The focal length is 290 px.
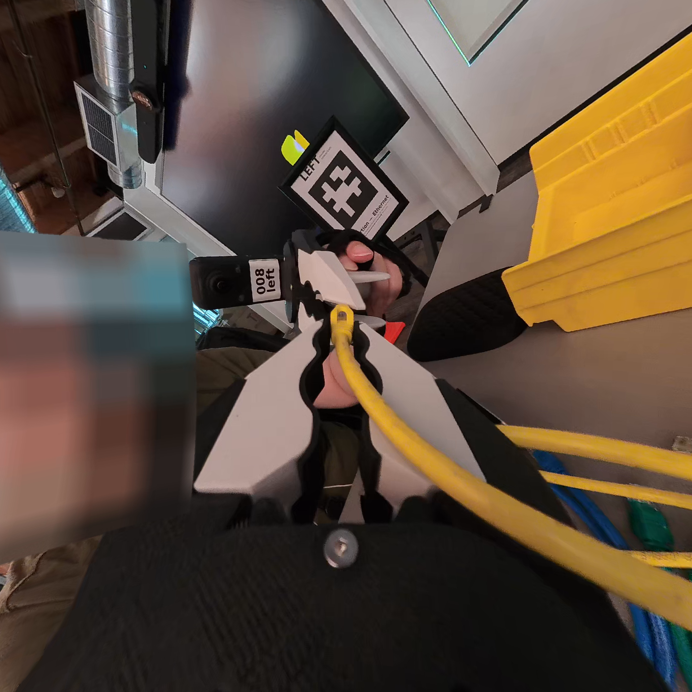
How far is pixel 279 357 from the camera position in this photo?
0.107 m

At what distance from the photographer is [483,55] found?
194.6cm

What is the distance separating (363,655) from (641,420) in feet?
0.831

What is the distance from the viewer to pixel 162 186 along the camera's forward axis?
1979 millimetres

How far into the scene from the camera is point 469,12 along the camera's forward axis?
1856mm

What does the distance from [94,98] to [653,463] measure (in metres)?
3.778

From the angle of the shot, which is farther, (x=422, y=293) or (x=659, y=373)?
(x=422, y=293)

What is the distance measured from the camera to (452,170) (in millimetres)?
2326

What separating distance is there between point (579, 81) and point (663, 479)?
2.773 m

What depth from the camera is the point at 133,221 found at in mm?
4032

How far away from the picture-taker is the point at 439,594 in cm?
4.5

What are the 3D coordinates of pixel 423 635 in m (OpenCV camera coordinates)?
(0.011, 0.041, 0.041)

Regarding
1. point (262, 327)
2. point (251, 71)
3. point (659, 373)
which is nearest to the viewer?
point (659, 373)

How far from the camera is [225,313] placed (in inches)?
158.80

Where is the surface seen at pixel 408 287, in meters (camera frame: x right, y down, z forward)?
(0.076, -0.071, 0.351)

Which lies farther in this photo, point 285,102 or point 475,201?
point 475,201

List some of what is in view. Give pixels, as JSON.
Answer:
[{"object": "yellow cord", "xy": [350, 368]}]

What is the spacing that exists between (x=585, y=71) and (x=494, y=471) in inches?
113.22
